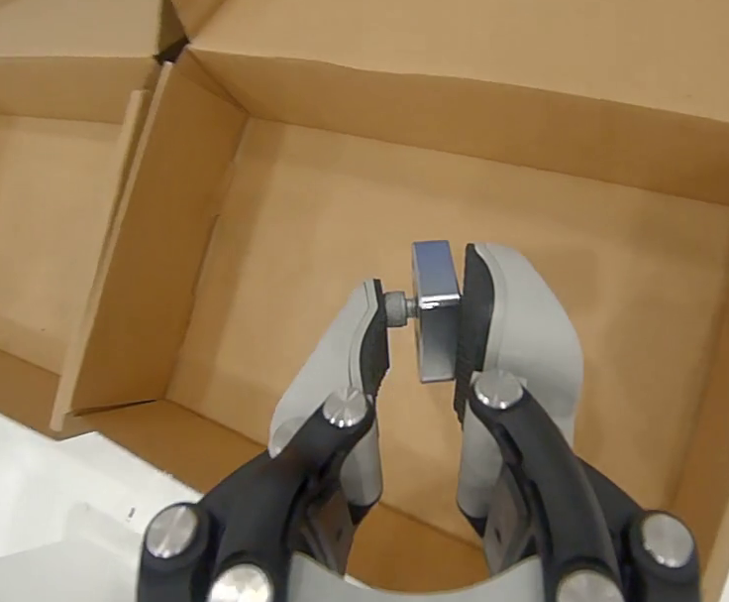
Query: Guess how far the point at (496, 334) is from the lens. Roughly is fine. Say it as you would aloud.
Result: Four inches
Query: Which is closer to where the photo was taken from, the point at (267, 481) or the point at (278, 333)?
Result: The point at (267, 481)
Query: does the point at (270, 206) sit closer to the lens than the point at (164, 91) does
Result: No
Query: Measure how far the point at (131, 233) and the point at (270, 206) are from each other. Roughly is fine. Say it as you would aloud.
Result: Three inches
